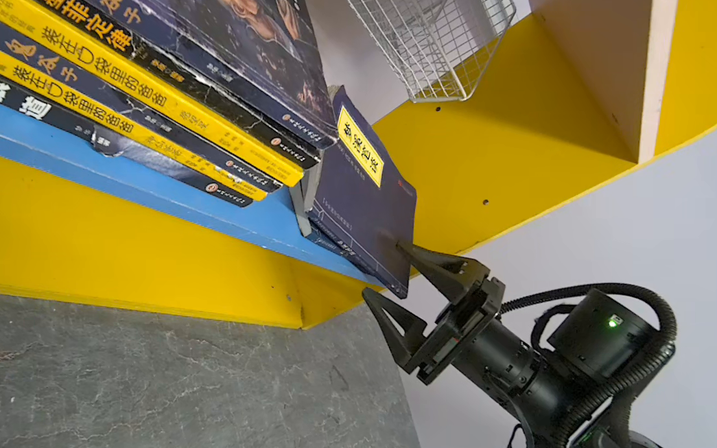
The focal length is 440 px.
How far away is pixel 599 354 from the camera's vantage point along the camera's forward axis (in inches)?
15.28

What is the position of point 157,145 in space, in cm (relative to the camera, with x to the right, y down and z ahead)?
(-11.0, -4.0, 22.4)

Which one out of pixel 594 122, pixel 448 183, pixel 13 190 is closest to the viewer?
pixel 13 190

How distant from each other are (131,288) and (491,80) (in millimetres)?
451

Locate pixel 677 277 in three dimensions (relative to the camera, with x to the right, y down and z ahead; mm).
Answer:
(472, 81, 783)

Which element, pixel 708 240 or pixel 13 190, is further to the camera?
pixel 708 240

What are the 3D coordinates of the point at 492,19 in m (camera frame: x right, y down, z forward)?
(0.161, -0.241, 0.620)

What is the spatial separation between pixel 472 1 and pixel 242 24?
44.5cm

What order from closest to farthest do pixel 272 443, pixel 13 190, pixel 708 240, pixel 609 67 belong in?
pixel 13 190 < pixel 609 67 < pixel 272 443 < pixel 708 240

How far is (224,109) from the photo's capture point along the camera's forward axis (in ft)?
0.729

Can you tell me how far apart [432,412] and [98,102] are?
0.744 metres

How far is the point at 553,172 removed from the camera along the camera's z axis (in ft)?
1.650

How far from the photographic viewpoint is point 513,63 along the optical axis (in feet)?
1.808

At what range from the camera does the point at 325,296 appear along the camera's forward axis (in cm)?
58.5

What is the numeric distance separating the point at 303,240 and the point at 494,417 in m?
0.546

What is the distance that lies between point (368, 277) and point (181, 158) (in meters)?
0.289

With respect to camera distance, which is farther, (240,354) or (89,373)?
(240,354)

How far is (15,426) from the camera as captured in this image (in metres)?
0.231

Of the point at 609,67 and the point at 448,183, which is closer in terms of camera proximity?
the point at 609,67

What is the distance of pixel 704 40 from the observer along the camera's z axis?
0.470 metres

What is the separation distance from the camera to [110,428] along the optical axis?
286 millimetres

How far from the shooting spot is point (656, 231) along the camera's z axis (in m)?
0.811

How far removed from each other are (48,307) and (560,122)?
20.15 inches
